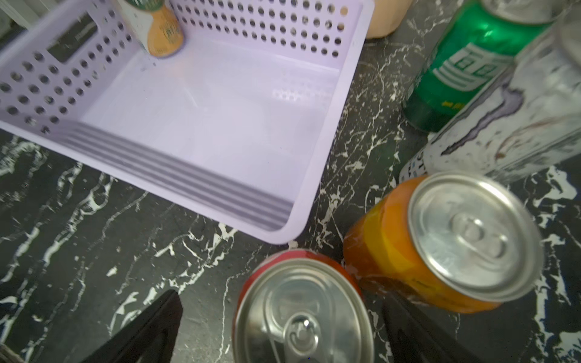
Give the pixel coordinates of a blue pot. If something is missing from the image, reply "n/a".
n/a
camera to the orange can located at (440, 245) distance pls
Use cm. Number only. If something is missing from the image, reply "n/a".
9.1
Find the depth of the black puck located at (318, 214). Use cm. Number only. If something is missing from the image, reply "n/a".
n/a
